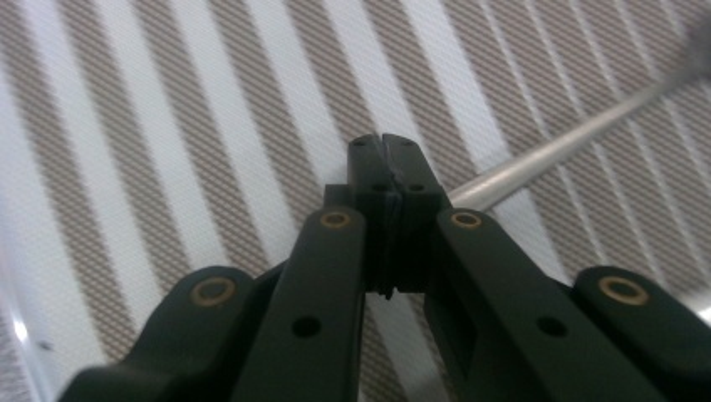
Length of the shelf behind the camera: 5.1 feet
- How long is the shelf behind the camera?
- The shelf behind the camera is 5.1 feet long.
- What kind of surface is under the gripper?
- A striped, woven-looking fabric or mat.
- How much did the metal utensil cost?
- Can't tell from the photo.
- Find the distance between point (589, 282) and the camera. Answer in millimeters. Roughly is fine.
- 64 mm
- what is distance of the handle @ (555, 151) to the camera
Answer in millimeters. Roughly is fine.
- 108 mm
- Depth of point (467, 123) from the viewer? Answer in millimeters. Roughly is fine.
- 109 mm
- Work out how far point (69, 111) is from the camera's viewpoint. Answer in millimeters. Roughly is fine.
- 112 mm
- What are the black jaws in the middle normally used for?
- Gripping and picking up objects.
